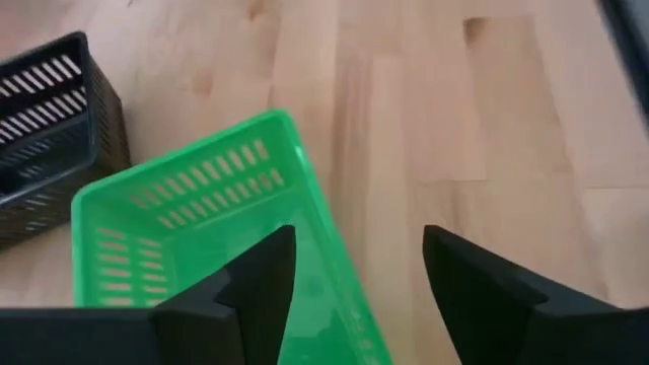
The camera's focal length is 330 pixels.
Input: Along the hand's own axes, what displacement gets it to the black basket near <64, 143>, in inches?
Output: Left by 8.4 in, then up by 0.0 in, then forward by 5.8 in
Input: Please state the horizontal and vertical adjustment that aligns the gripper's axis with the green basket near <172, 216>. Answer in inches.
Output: Left by 4.0 in, then down by 1.1 in
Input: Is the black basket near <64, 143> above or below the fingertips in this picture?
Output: Above
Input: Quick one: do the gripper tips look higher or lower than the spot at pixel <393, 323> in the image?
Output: Higher
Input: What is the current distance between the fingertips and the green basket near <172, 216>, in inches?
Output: 5.2 in
